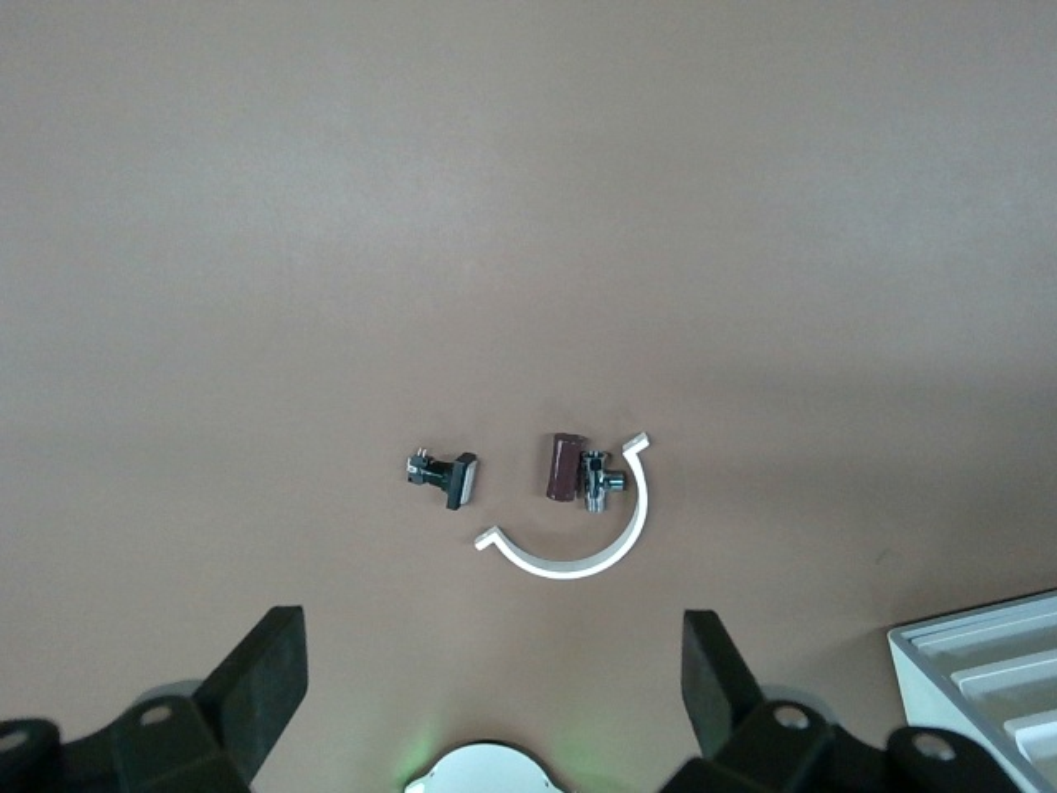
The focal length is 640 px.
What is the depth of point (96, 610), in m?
0.688
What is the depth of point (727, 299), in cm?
59.0
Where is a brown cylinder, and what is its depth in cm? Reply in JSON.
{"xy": [564, 483], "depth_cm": 60.7}
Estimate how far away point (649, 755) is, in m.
0.692
